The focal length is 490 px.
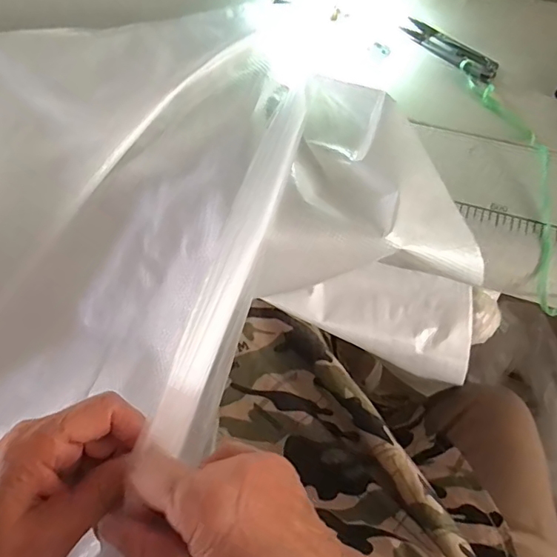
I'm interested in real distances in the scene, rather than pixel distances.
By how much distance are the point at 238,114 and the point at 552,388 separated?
0.752 meters

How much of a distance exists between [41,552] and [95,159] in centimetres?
26.1

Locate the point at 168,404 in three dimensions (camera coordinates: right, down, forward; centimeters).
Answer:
(-5.7, 6.6, 25.4)

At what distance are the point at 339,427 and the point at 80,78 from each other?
370 mm

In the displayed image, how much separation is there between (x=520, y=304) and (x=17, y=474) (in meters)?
0.918

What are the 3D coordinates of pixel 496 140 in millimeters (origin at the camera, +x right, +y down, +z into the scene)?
(165, -105, 370)

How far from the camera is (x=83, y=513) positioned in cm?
22.3

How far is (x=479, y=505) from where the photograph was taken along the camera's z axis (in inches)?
16.79

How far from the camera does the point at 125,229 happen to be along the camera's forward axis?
14.36 inches

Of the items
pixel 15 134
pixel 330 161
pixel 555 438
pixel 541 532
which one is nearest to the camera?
pixel 330 161

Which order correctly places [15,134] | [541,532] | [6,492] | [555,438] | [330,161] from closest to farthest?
[6,492] → [330,161] → [15,134] → [541,532] → [555,438]

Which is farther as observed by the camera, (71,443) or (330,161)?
(330,161)

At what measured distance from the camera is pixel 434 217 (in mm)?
323

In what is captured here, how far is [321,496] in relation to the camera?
1.335 ft

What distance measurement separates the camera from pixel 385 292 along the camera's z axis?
0.498 m

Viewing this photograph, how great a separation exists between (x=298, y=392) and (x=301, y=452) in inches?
2.22

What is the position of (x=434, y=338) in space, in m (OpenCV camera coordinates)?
(0.162, 0.062, 0.505)

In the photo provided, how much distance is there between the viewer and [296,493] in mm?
236

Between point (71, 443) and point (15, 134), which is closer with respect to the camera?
point (71, 443)

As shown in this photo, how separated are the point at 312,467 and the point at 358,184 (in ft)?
0.811

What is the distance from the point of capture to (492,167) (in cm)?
36.1

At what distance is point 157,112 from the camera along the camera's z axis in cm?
36.5

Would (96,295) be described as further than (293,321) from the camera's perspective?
No
